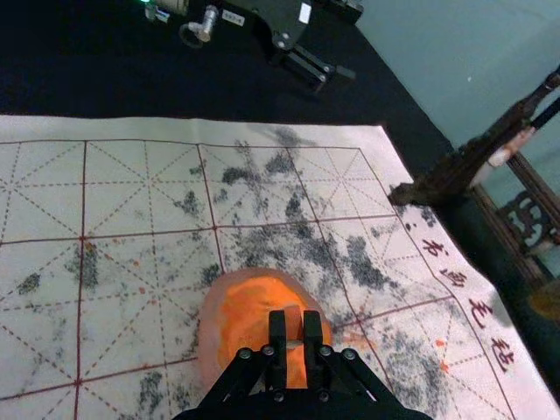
depth order the block seen at <293, 327> vs the point at <409, 321> - farther:
the point at <409, 321>
distance camera to the point at <259, 248>:
29.1 cm
depth reading for the point at <108, 59>:
38.3 cm
nearer item, the point at <205, 57> vs the point at <68, 108>:
the point at <68, 108>
nearer of the point at <277, 89> and the point at <360, 201>:
the point at <360, 201>
the point at <360, 201>–the block seen at <293, 327> distance:
23.1 cm
